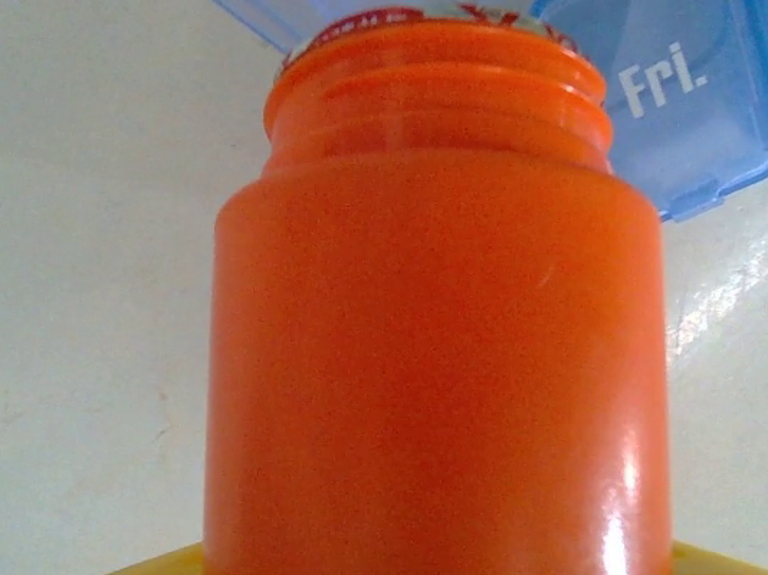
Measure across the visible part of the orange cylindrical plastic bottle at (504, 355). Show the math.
Actual size ≈ 5.3 cm
Edges: (212, 355), (663, 355)
Apparent size = 663 − 212 = 451 px
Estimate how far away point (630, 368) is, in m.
0.06
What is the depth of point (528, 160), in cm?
5.9
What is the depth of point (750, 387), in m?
0.13
